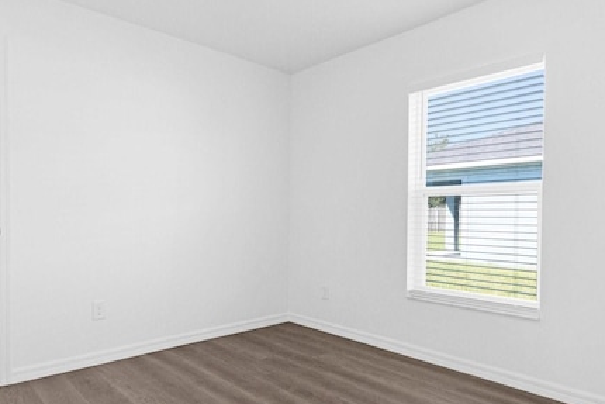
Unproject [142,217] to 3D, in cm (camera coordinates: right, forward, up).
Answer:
(-127, 345, -12)

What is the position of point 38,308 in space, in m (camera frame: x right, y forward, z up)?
(-1.78, 2.91, -0.72)

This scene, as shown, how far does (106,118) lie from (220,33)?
3.75 ft

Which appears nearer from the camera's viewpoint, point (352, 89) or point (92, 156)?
point (92, 156)

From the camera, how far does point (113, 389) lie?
107 inches

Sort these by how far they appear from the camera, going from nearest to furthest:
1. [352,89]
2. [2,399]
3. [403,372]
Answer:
[2,399] → [403,372] → [352,89]

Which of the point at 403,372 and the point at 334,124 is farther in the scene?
the point at 334,124

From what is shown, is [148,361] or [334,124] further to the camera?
[334,124]

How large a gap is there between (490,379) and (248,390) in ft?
5.25

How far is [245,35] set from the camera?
11.9ft

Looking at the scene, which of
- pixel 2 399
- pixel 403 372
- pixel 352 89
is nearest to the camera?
pixel 2 399

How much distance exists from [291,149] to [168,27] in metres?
1.66

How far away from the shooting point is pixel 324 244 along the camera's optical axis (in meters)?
4.15

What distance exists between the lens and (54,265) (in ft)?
9.80

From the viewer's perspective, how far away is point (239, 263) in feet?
13.5

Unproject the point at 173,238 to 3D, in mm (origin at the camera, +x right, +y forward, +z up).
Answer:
(-1080, 3638, -307)

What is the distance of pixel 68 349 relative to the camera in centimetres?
303

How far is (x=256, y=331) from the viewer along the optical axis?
4.09 meters

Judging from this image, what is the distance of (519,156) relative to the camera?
2.86 meters

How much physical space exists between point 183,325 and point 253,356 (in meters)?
0.73

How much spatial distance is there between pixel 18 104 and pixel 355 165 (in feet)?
8.42

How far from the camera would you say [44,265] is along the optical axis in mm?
2943

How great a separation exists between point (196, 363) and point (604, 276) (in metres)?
2.70
